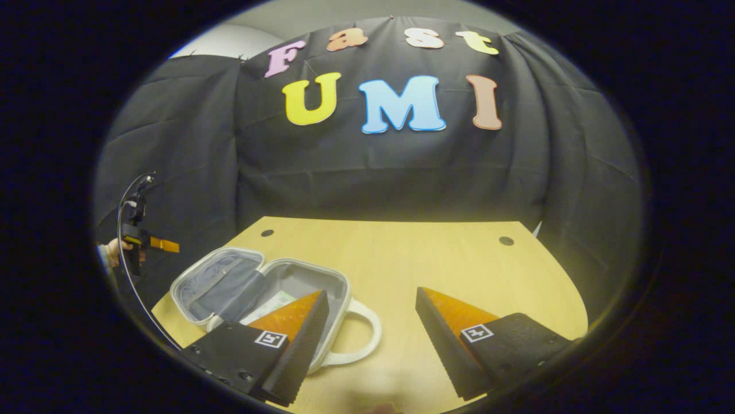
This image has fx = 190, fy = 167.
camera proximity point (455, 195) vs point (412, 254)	point (412, 254)
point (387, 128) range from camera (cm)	63.9
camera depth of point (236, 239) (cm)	56.7
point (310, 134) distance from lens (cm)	71.2
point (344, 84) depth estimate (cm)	60.3
